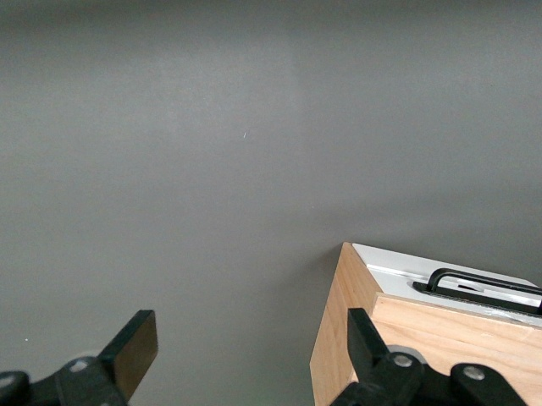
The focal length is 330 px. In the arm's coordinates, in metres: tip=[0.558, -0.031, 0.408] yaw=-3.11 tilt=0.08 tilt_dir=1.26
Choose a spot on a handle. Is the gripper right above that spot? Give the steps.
Handle: pixel (481, 278)
Spot straight below the gripper: (274, 202)
Offset right in the image: about 0.274 m
Offset up in the image: about -0.082 m
Image right, in the arm's axes = (cos(yaw), sin(yaw)) = (cos(-3.11), sin(-3.11)) = (-1.000, -0.032)
Image up, in the arm's axes = (-sin(yaw), cos(yaw)) = (0.032, -1.000)
Move = offset right * image right + offset up * image up = 0.274 * (-1.000, -0.032) + (-0.082) * (0.032, -1.000) = (-0.277, 0.073) m
New position = tip + move = (0.558, -0.031) + (-0.277, 0.073) = (0.281, 0.042) m
Length of the move = sqrt((-0.277)^2 + 0.073^2) = 0.286 m
Lined up (within 0.02 m)? 0.286 >= 0.02, so no
